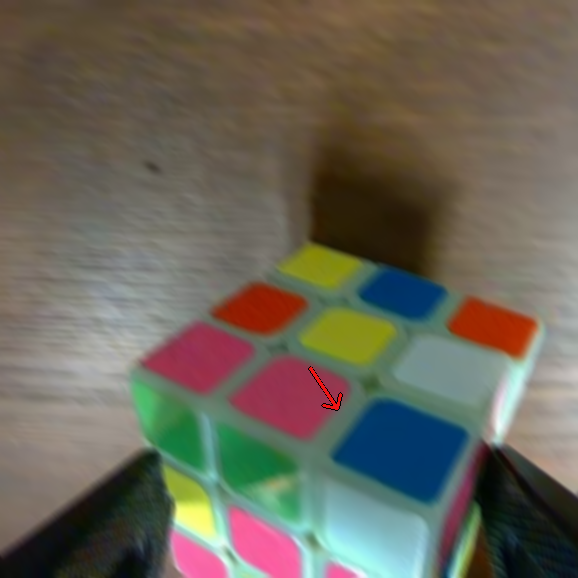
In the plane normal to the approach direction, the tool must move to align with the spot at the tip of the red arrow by 0.2 centimeters to the right and 2.1 centimeters up.
